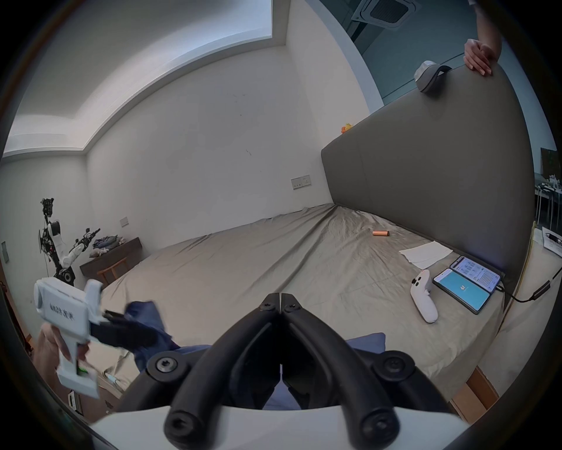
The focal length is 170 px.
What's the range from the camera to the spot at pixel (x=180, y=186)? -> The camera is 1436 millimeters from the spot at pixel (x=180, y=186).
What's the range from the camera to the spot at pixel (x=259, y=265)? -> The camera is 669 millimeters from the spot at pixel (x=259, y=265).
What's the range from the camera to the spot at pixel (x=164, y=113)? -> The camera is 1225 millimeters from the spot at pixel (x=164, y=113).
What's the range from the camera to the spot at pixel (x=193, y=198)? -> The camera is 1475 millimeters from the spot at pixel (x=193, y=198).
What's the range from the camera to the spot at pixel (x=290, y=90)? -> The camera is 1263 millimeters from the spot at pixel (x=290, y=90).
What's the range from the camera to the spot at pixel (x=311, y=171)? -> The camera is 1467 millimeters from the spot at pixel (x=311, y=171).
